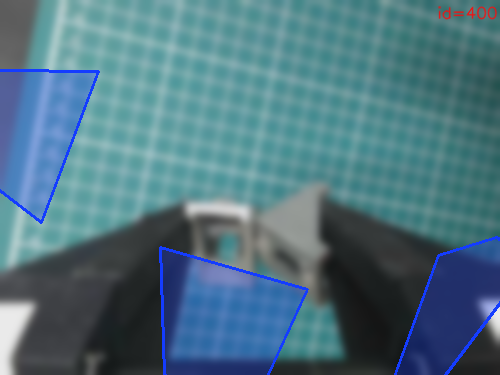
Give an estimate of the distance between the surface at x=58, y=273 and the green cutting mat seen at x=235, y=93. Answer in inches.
around 6.4 inches

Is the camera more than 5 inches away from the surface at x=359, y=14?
yes

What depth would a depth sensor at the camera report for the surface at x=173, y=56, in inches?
around 9.0 inches

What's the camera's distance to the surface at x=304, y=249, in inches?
around 4.8 inches

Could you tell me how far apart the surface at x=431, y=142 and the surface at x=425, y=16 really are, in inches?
around 2.5 inches

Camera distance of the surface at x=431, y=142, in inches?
around 10.4 inches

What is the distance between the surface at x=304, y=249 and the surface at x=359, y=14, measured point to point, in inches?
around 6.6 inches

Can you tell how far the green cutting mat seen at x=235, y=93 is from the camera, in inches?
around 9.4 inches

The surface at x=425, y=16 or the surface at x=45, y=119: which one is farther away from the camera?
the surface at x=425, y=16

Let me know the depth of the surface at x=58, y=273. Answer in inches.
around 3.5 inches

